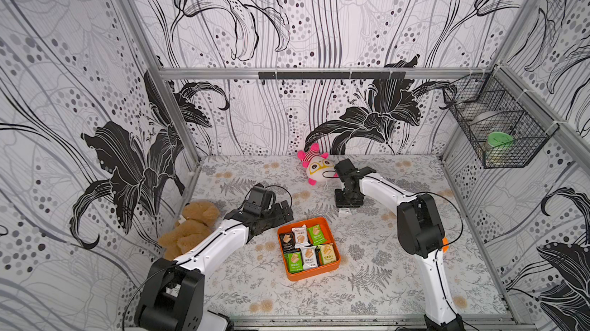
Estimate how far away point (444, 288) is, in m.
0.64
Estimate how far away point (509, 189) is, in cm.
88.7
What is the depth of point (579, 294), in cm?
64.9
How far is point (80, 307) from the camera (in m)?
0.66
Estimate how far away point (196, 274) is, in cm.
44.3
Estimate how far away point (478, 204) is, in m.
1.05
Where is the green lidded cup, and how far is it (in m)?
(498, 145), 0.732 m
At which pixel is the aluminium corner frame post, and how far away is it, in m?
(167, 98), 0.995 m
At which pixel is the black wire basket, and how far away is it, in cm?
(505, 127), 82.6 cm
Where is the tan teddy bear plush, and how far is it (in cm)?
(198, 216), 93.0 cm
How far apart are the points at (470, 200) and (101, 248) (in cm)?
130.4
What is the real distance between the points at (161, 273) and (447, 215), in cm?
99.6
